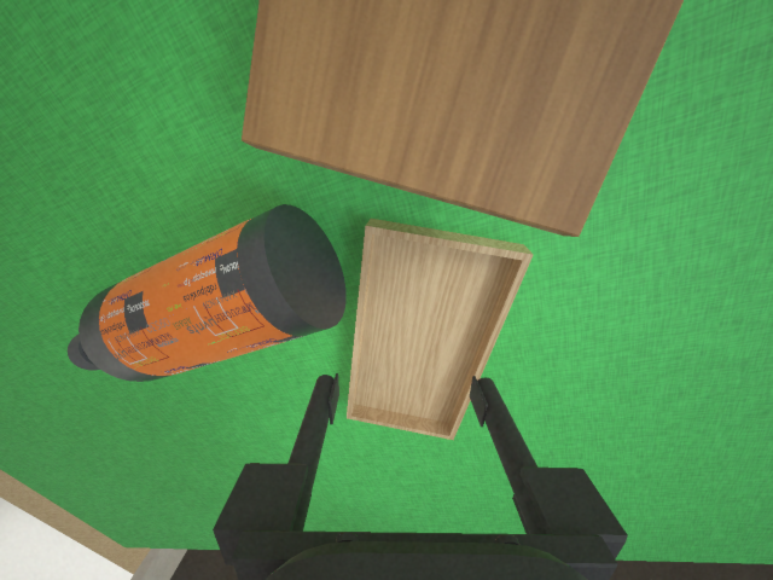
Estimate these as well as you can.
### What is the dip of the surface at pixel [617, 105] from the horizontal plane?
Approximately 16°

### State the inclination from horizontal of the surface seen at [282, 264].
Approximately 90°

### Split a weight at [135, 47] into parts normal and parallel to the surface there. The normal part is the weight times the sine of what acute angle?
Approximately 90°

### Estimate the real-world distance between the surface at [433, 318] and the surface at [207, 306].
Approximately 13 centimeters

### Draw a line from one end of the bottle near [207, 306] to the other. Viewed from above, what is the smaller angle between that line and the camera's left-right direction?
Approximately 23°

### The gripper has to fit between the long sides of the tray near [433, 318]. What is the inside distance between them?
Approximately 8 centimeters

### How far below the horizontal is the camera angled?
Approximately 60°

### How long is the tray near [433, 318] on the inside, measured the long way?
Approximately 16 centimeters

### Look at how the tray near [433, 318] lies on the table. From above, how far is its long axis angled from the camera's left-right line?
Approximately 82°

